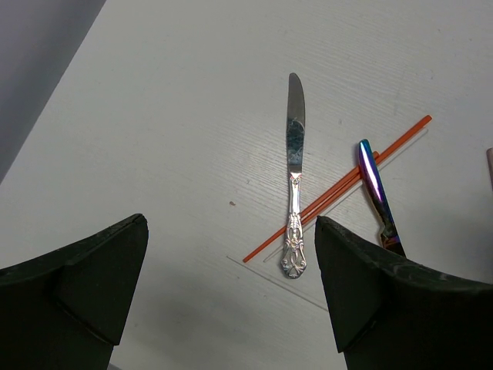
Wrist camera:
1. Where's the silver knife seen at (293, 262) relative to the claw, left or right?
right
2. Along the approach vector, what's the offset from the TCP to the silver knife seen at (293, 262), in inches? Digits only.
2.3
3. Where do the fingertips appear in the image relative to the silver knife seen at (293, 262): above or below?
above
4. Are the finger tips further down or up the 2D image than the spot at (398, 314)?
up
